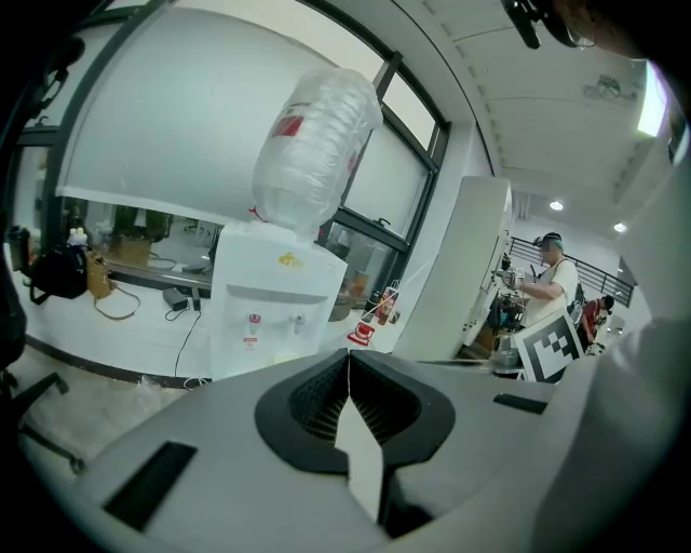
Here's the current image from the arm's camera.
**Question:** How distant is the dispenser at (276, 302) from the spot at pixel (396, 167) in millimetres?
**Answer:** 1349 mm

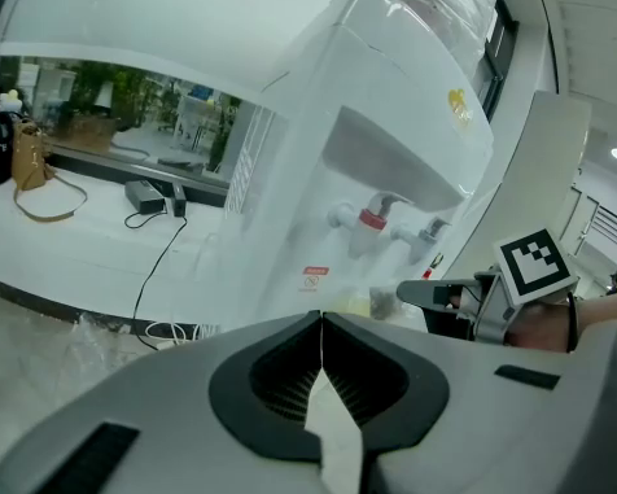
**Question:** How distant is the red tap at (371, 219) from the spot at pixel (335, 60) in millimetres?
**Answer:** 123 mm

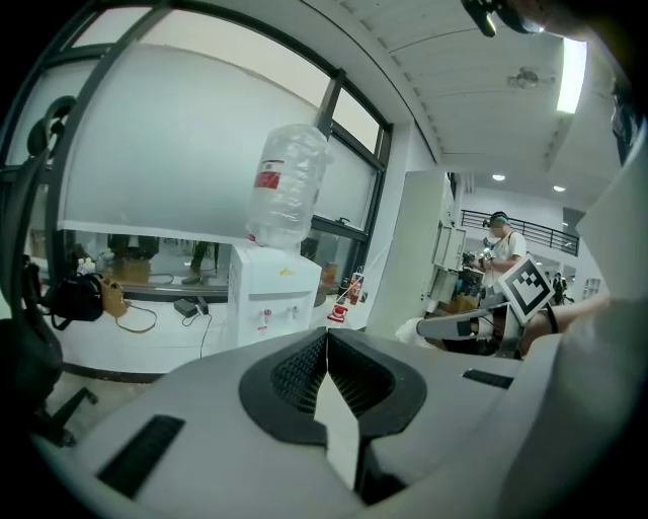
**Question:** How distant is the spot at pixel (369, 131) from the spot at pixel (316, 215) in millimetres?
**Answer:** 1272 mm

